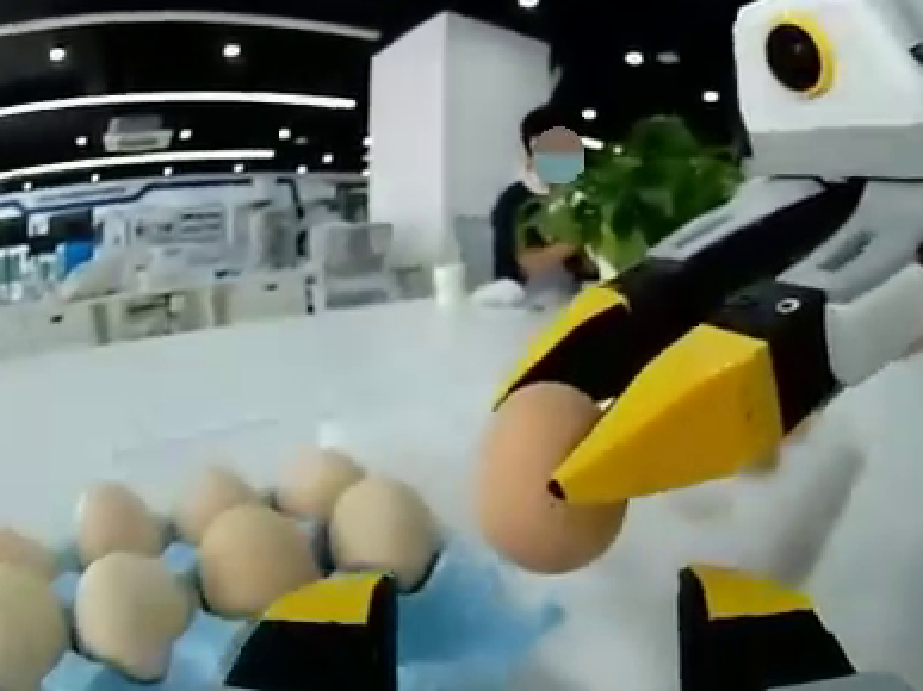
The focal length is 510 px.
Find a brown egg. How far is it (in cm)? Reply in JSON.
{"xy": [547, 534], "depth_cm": 10.7}
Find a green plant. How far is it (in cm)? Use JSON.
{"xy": [654, 182], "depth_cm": 69.7}
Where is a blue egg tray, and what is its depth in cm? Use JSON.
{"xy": [463, 637], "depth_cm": 13.6}
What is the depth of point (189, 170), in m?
4.983
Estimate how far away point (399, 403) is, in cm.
43.9
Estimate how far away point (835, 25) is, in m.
0.106
